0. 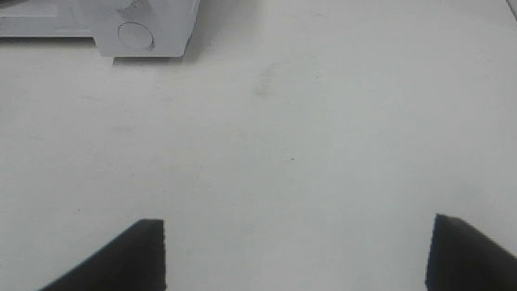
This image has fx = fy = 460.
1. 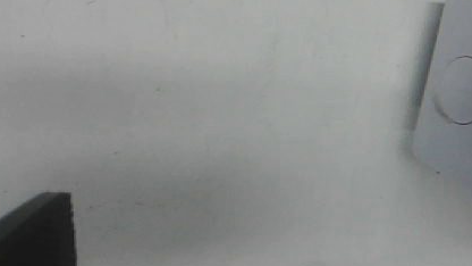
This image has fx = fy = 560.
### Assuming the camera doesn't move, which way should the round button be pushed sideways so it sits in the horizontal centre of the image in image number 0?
Right

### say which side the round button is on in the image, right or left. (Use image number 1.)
Right

